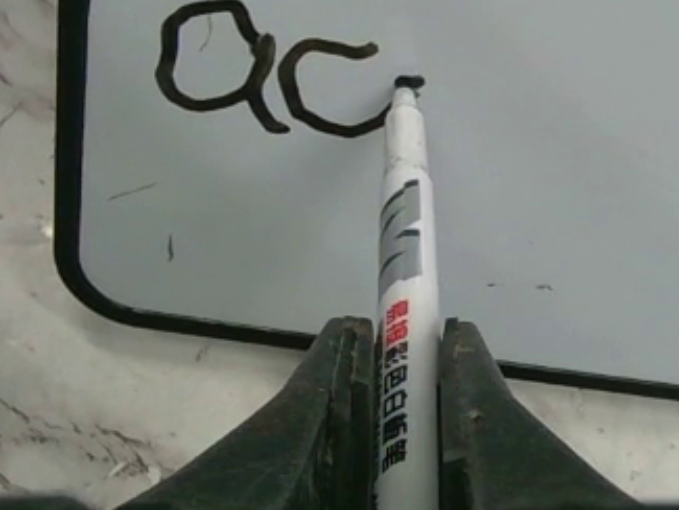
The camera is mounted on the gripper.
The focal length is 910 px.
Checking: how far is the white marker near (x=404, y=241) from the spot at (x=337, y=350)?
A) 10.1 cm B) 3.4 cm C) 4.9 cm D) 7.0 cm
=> B
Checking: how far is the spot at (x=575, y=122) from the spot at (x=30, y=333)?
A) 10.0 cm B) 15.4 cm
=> B
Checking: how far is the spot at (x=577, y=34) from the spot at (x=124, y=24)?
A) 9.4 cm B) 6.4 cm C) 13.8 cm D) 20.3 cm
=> A
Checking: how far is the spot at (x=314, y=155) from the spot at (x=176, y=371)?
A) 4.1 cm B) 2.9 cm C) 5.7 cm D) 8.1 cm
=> D
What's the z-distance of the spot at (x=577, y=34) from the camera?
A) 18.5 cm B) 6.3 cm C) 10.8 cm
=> A
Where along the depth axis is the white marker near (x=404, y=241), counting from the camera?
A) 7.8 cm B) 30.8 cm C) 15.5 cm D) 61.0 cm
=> C
